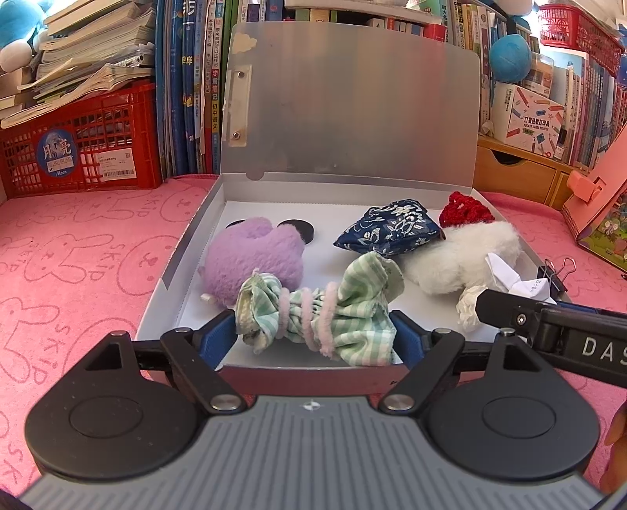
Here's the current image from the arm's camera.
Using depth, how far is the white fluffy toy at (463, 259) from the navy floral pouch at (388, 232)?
5.9 centimetres

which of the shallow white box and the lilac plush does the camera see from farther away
the shallow white box

